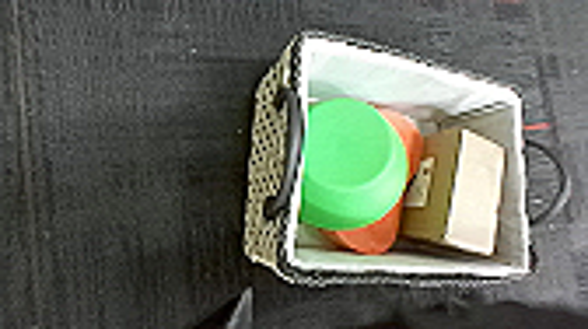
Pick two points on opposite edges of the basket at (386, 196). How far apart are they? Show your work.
True span ~ 28.6 cm
Opposite edges: (386, 47), (386, 281)
Span in the image = 281 - 47 = 234 px
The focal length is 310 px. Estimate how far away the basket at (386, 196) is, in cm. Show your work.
Depth = focal length * true span / span in the image = 310 * 28.6 / 234 = 37.9 cm
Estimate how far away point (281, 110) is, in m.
0.385
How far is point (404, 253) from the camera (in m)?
0.493
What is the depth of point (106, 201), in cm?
41.7
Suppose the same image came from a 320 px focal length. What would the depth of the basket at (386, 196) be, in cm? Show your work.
Depth = focal length * true span / span in the image = 320 * 28.6 / 234 = 39.1 cm
